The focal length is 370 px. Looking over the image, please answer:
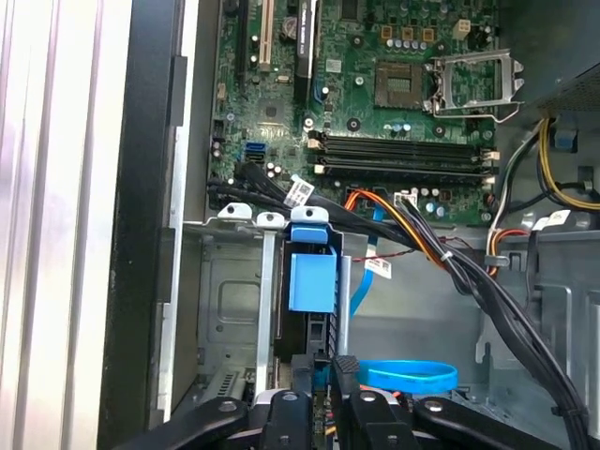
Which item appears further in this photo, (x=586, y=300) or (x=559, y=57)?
(x=559, y=57)

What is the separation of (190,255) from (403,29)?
0.26 meters

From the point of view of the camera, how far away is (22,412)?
311 millimetres

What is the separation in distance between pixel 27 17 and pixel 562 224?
468mm

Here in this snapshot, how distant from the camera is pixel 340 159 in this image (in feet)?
1.00

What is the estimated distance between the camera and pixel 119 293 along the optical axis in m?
0.15

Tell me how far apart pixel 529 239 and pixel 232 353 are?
0.25 metres

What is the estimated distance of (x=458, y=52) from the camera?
325 millimetres

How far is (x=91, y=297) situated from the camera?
31.9 centimetres

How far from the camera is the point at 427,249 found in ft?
0.86

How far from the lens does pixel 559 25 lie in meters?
0.26

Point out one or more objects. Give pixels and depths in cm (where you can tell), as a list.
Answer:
- disk (309, 282): 17.0 cm
- blue ribbon cable (408, 376)

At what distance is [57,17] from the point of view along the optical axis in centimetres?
33.5

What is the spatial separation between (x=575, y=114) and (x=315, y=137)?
0.22 meters

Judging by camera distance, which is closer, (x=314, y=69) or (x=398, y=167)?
(x=314, y=69)

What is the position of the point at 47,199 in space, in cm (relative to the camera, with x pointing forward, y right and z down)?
(32.3, -22.1, -2.8)

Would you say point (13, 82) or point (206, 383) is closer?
point (206, 383)

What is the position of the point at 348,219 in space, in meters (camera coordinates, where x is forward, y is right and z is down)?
(0.251, 0.034, -0.007)
